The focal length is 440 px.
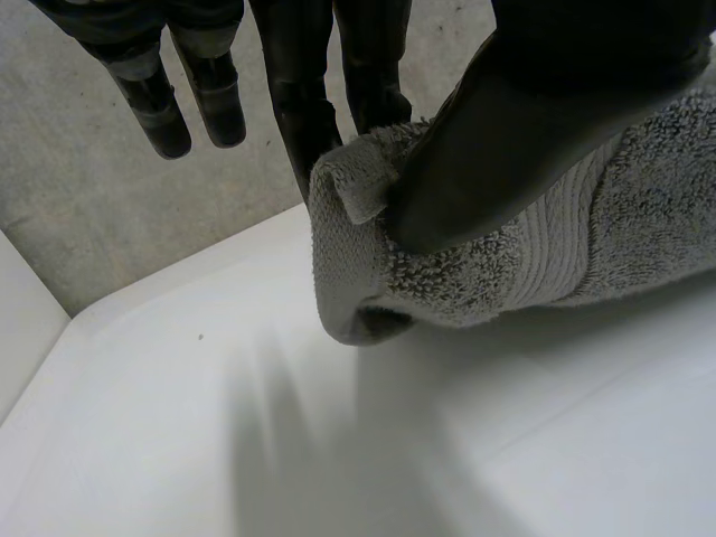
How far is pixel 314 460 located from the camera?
0.675 ft

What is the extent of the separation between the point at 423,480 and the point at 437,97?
24.94 inches

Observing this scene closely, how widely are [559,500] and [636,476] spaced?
0.027 metres

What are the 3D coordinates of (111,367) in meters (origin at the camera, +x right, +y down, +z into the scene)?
(-0.206, 0.079, 0.362)

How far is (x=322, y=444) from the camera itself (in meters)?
0.213

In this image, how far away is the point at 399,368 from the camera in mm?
239

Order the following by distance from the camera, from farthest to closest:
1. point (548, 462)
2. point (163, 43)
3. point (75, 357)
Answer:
point (163, 43) > point (75, 357) > point (548, 462)

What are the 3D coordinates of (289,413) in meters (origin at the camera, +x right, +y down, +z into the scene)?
(-0.038, 0.076, 0.237)

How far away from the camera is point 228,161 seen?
0.622 metres

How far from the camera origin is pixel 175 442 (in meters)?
0.251

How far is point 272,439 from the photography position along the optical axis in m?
0.225

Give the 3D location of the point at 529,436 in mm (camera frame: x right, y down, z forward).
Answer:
(69, 67, 177)

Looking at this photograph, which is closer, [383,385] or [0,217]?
[383,385]

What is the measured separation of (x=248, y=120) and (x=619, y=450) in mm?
587

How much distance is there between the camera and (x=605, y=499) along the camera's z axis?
14.7 centimetres

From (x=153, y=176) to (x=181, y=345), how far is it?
0.346 m

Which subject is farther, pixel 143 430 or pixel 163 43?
pixel 163 43

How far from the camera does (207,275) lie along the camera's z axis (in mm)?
484

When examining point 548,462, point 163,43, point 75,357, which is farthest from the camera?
point 163,43

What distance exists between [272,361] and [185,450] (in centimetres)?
7.1

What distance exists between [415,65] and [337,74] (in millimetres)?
125

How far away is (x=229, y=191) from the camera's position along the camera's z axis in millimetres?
635

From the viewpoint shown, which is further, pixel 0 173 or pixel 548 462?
pixel 0 173
